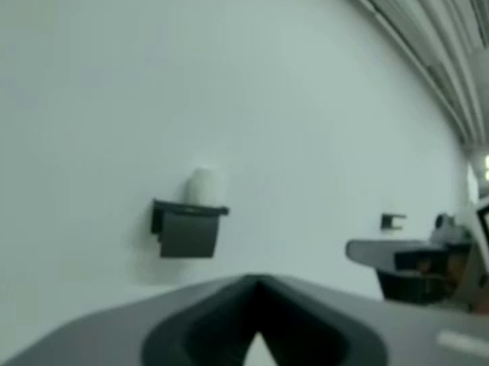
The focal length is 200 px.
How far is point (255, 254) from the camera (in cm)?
62.1
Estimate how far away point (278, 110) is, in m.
0.69
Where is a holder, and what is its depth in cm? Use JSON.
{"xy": [189, 228], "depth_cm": 43.5}
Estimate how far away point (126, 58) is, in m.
0.45
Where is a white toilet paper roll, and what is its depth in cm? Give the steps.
Position in the image: (204, 185)
Edges: (185, 187), (222, 187)
Size in pixels = 222 - 185 = 37 px
Physical size ≈ 9.4 cm
Distance = focal length × physical size / size in pixels = 200 × 9.4 / 37 = 50.8 cm
